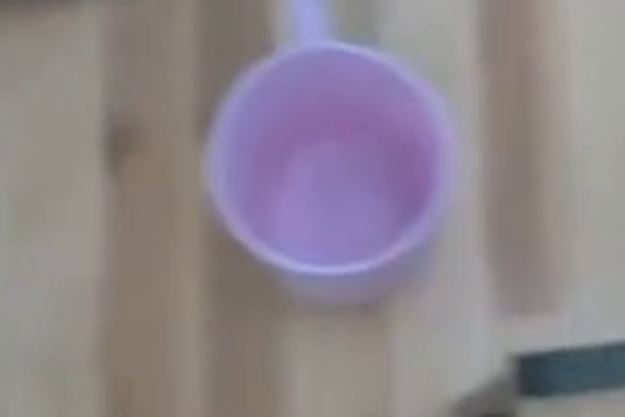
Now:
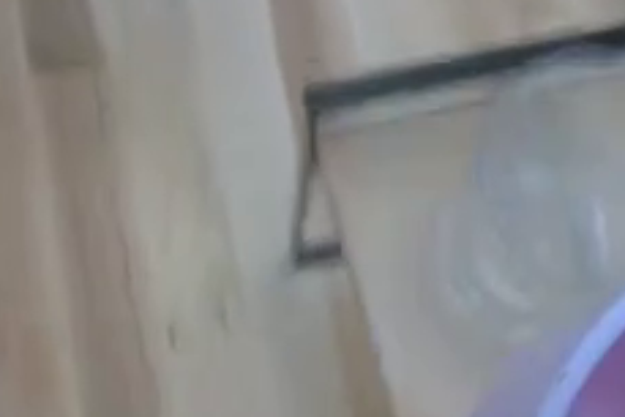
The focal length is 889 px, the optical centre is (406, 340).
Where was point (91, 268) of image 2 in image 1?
[231, 386]
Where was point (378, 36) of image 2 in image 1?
[603, 139]
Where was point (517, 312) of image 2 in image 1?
out of view
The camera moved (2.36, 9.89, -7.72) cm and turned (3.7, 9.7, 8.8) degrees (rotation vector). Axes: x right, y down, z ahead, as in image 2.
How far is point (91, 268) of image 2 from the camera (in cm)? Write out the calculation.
Same point in image 1: (231, 386)
Lens distortion: small
With the camera's turn undone = (231, 386) rotated by (-3.7, -9.7, -8.8) degrees = (81, 487)
Parallax in y = 487 - 268 = 219 px
Pixels from centre = 487 - 340 = 147 px
Depth = (focal length × move down - pixels from centre × move ahead) / parallax = (889 × 9.89 - 147 × (-7.72)) / 219 = (8792.21 - (-1134.84)) / 219 = 9927.05 / 219 = 45.3 cm
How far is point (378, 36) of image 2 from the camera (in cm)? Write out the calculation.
Same point in image 1: (603, 139)
Lens distortion: small
With the camera's turn undone = (603, 139) rotated by (-3.7, -9.7, -8.8) degrees = (421, 186)
Parallax in y = 186 - 36 = 150 px
Pixels from centre = 186 - 340 = -154 px
Depth = (focal length × move down - pixels from centre × move ahead) / parallax = (889 × 9.89 - (-154) × (-7.72)) / 150 = (8792.21 - 1188.88) / 150 = 7603.33 / 150 = 50.7 cm
